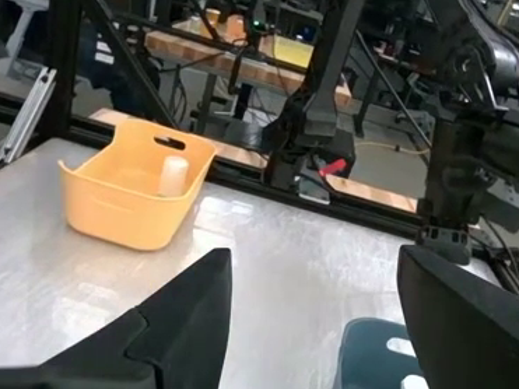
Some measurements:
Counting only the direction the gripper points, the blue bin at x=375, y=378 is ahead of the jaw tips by 0.227 m.
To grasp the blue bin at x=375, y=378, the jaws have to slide right.
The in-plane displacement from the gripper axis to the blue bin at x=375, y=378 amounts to 0.074 m right and 0.241 m down.
